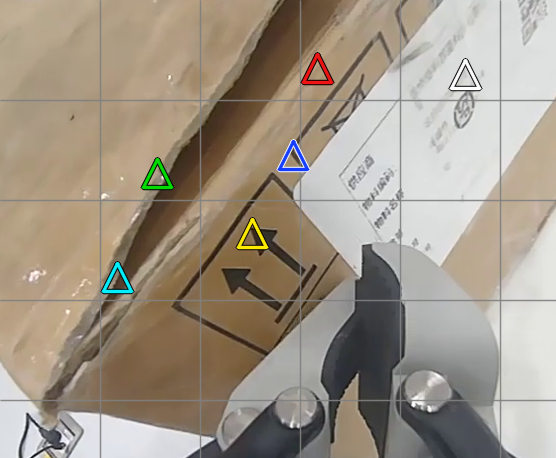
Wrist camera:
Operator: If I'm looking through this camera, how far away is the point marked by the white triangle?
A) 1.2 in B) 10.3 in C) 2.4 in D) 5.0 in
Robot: D
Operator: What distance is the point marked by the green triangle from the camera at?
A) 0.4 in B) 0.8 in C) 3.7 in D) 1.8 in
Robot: C
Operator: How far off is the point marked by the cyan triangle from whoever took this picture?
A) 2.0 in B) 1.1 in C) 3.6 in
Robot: C
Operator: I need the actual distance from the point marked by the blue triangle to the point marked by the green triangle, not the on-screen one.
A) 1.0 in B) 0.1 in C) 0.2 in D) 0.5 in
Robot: A
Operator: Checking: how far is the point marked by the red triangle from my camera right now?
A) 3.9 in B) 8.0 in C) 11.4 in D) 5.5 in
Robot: A
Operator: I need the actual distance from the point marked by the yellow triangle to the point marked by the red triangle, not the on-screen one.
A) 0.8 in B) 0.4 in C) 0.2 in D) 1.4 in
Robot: D
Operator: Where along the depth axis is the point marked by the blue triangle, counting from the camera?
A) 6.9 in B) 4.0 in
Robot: B
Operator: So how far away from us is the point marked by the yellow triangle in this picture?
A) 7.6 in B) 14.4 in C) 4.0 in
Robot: C
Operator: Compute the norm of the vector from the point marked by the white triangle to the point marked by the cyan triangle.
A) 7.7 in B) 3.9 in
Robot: B
